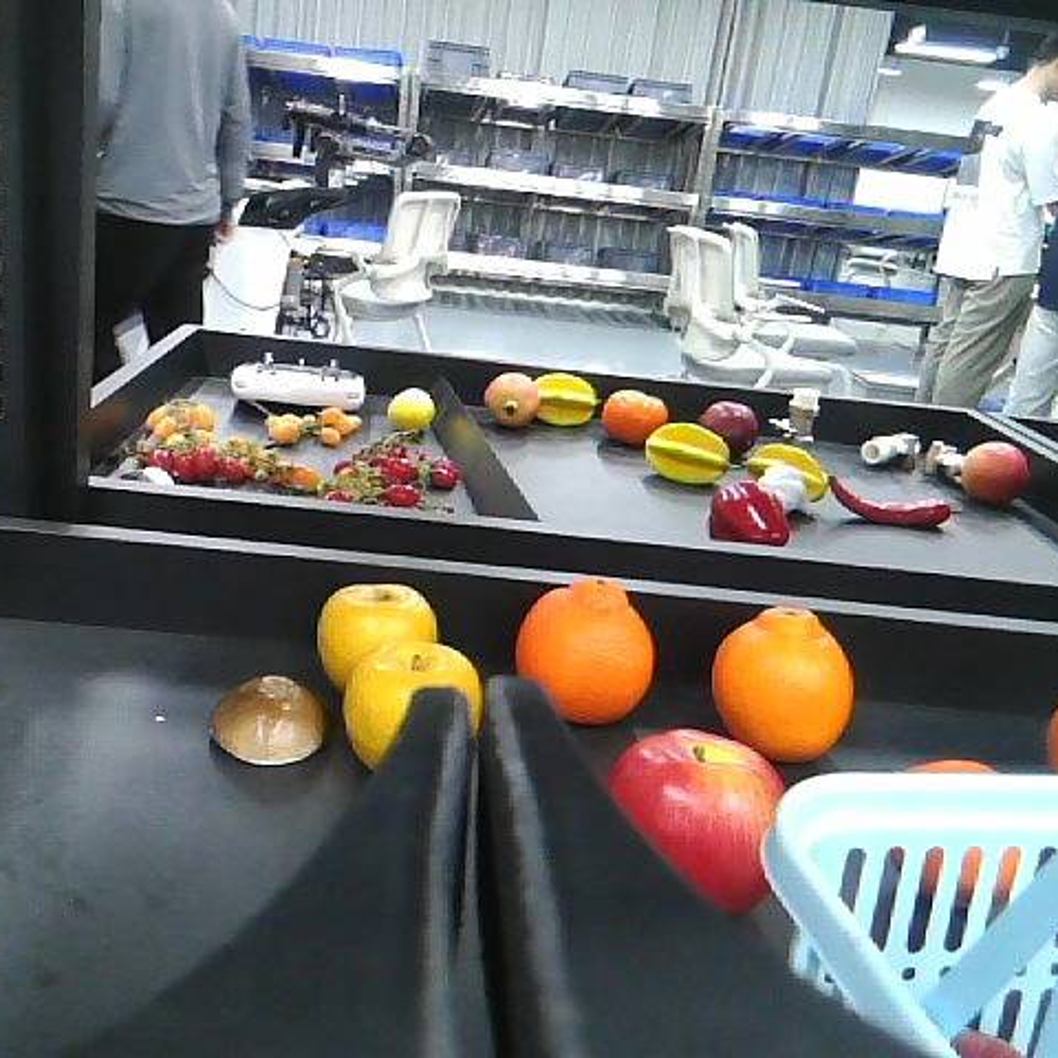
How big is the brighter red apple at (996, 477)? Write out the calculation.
Real size ≈ 7.4 cm
Edge pixels: (996, 441), (996, 503)
Size in pixels = 503 − 441 = 62 px
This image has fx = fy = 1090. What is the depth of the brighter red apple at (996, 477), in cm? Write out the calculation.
Distance = focal length × real size ÷ size in pixels = 1090 × 7.4 ÷ 62 = 130.1 cm
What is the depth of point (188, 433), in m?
1.159
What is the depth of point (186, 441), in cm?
112.7
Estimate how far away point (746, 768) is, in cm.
55.0
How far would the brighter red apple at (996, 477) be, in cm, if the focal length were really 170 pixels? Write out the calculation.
Distance = focal length × real size ÷ size in pixels = 170 × 7.4 ÷ 62 = 20.3 cm
